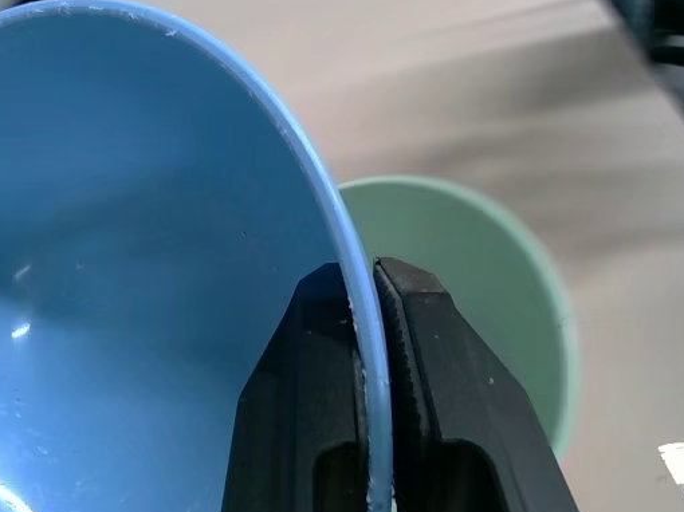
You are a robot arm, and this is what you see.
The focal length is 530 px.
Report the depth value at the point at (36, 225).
13.2 centimeters
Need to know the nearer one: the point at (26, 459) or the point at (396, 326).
the point at (396, 326)
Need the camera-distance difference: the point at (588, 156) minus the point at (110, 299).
15.6 centimeters
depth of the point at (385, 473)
6.5 centimeters
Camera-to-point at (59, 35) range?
8.8 centimeters
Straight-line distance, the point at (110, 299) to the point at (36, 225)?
2.7 centimeters
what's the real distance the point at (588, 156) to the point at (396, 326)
26.1 centimeters
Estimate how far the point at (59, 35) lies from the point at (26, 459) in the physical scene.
10.5 centimeters
